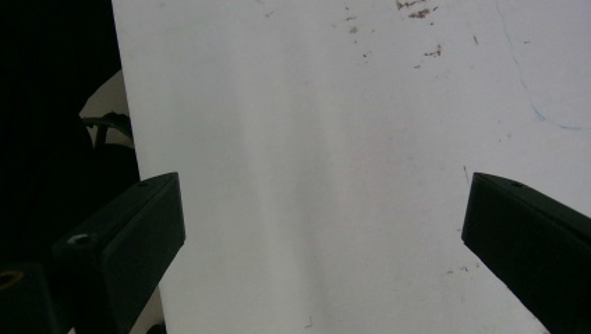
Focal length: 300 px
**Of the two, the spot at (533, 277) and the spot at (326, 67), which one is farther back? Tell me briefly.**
The spot at (326, 67), it's more distant.

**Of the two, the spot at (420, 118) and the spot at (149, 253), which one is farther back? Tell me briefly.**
The spot at (420, 118), it's more distant.

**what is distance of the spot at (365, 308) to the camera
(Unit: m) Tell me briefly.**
Its depth is about 0.213 metres.

